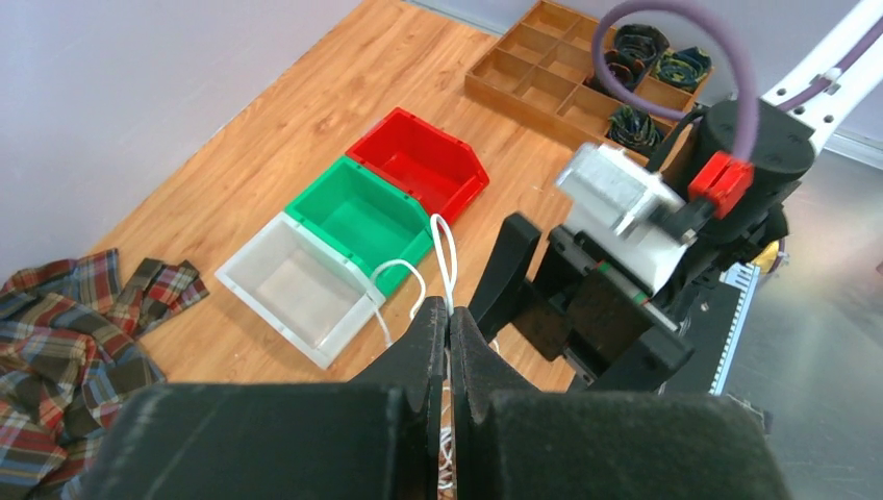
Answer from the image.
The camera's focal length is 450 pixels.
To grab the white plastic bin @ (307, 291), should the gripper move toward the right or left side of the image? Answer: left
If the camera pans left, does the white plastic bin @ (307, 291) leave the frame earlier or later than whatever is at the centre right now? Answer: later
